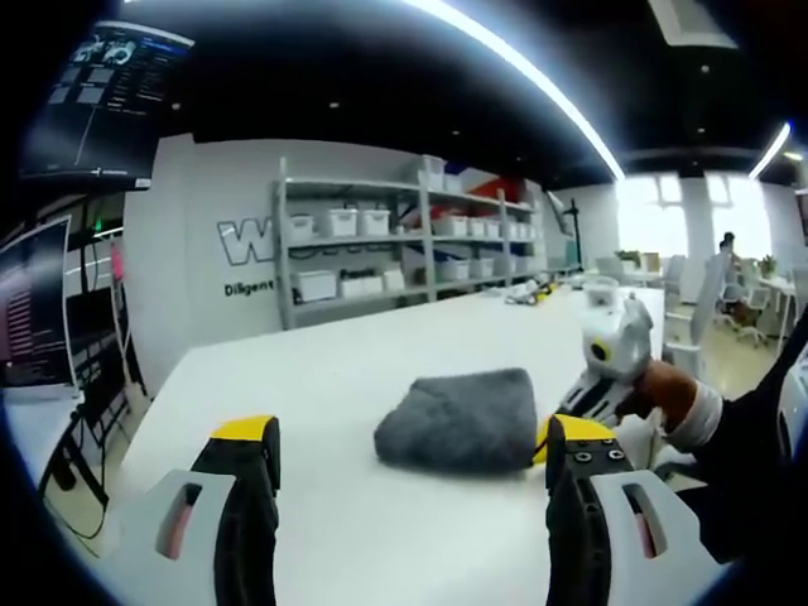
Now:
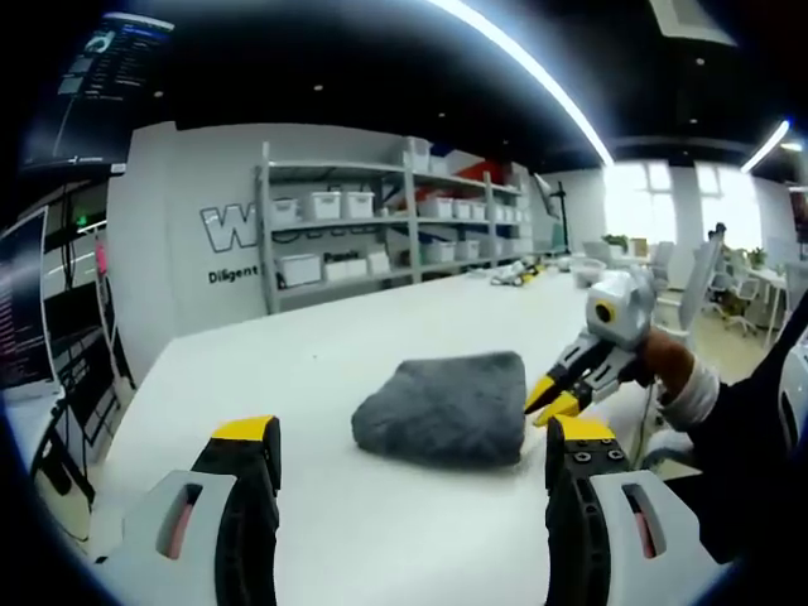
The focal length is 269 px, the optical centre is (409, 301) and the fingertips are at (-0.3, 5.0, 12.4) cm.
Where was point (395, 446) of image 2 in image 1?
[416, 458]
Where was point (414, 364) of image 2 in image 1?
[428, 381]
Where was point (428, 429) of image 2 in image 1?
[446, 441]
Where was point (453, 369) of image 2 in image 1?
[466, 385]
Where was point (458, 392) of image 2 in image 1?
[473, 405]
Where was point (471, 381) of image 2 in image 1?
[484, 396]
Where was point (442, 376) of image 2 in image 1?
[456, 392]
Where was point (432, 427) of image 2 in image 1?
[450, 439]
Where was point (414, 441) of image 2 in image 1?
[433, 452]
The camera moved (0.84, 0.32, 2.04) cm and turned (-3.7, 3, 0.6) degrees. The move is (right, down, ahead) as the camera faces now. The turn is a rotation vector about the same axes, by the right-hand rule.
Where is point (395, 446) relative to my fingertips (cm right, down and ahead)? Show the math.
Same point in image 1: (416, 458)
Lens distortion: too large to triangulate
Depth ≈ 25.4 cm
Right of the camera ≈ -1.4 cm
Down from the camera ≈ 15.2 cm
Offset = (right, down, depth) − fingertips = (-1.4, 15.2, 25.4) − (-0.3, 5.0, 12.4) = (-1.1, 10.2, 13.0) cm
Is that point where the fingertips would close? no
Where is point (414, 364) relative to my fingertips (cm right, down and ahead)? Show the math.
Same point in image 1: (428, 381)
Lens distortion: small
With the camera's turn undone = (428, 381) rotated by (3.7, -3, -0.6) degrees = (414, 362)
Disparity in y = 362 − 364 = -2 px, too small to triangulate
Depth ≈ 38.6 cm
Right of the camera = (x − centre x) × depth ÷ focal length = (414 − 409) × 38.6 ÷ 269 = 0.7 cm
Down from the camera = (y − centre y) × depth ÷ focal length = (364 − 301) × 38.6 ÷ 269 = 9.0 cm
Offset = (right, down, depth) − fingertips = (0.7, 9.0, 38.6) − (-0.3, 5.0, 12.4) = (1.0, 4.0, 26.2) cm
Is that point where the fingertips would close? no
